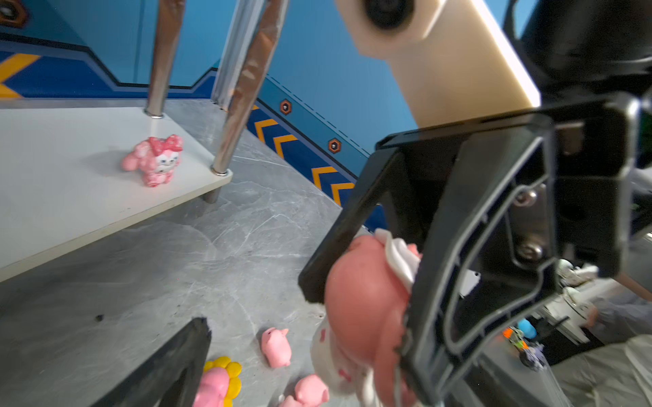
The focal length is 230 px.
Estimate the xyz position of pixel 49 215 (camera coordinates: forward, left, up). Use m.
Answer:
(0.221, 0.261, -0.015)

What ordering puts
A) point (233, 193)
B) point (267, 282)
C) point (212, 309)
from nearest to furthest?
point (212, 309), point (267, 282), point (233, 193)

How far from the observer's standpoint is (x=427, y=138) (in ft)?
0.34

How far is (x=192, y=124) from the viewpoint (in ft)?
1.88

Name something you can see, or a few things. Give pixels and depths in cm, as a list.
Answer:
- bow (159, 145): 27.7 cm

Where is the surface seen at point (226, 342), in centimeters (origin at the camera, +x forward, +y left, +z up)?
(28.7, 11.5, -16.9)

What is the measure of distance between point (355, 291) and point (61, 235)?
291 millimetres

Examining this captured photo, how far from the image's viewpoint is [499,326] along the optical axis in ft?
0.25

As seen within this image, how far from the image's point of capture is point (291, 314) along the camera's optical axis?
0.36m

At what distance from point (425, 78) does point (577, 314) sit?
1.43 meters

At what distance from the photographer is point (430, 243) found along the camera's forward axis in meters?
0.07

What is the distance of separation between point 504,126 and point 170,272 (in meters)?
0.37

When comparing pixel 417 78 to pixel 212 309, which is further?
pixel 212 309

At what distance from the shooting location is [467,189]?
7.4 centimetres

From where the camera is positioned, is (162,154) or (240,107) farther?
(240,107)

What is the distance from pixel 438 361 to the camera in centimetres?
6.2

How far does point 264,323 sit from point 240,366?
7.8 centimetres

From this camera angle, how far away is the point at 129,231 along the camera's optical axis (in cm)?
31.7
